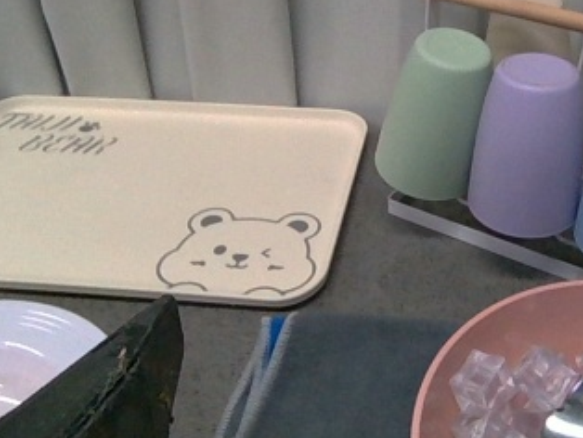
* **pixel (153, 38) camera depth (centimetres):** 73.3
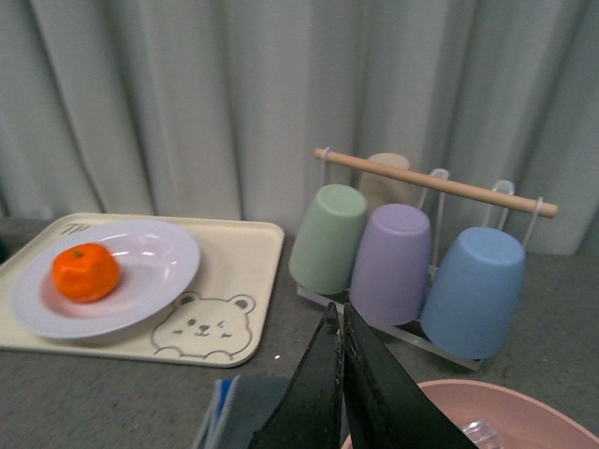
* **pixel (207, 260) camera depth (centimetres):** 54.7
